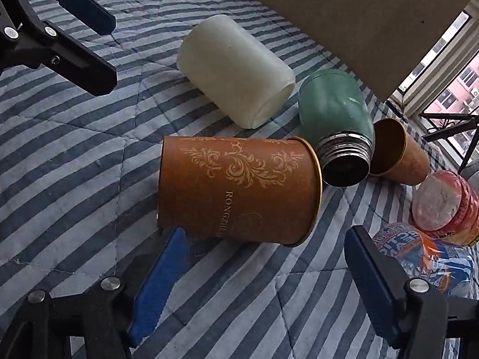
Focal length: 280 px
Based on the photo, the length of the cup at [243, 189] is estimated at 3.4 in.
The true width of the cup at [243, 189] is 2.3 in.
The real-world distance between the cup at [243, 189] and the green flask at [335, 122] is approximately 5.4 in.
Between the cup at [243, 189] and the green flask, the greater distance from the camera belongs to the green flask.
